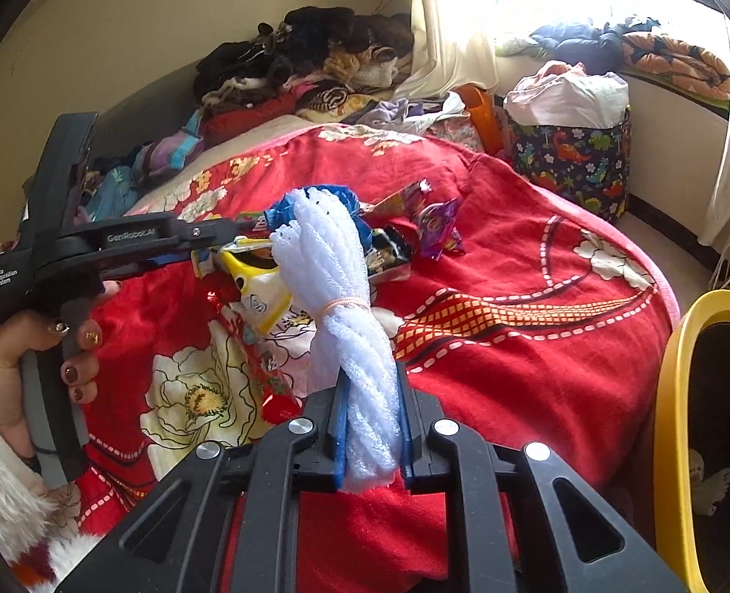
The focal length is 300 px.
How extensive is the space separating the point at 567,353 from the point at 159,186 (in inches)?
51.85

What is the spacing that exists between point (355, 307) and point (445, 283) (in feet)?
0.337

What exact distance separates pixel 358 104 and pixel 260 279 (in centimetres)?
160.3

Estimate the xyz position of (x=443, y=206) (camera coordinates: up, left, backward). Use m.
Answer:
(0.065, -0.057, -0.206)

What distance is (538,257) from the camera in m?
0.205

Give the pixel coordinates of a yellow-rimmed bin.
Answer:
(679, 413)

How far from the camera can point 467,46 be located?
1123 mm

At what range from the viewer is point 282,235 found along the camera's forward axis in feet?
0.459

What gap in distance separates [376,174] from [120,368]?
33.8 cm

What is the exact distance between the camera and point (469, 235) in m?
0.249

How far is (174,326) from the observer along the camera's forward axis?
218mm

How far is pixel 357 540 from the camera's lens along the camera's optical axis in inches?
3.92

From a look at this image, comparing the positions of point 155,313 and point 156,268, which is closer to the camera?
point 156,268

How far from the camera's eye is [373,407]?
91mm

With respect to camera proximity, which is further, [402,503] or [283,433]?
[402,503]

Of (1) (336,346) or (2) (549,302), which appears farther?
(2) (549,302)

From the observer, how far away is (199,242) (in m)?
0.171

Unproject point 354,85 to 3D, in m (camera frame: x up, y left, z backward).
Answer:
(1.174, 0.064, -1.381)
